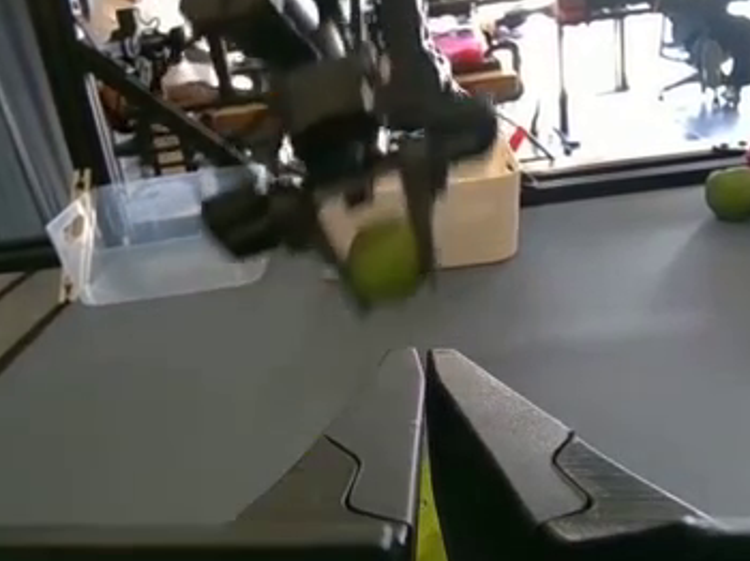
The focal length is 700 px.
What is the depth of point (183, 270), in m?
0.66
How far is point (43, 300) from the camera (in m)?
0.68
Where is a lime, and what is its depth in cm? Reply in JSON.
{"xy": [738, 185], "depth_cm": 59.7}
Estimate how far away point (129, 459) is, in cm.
43.0
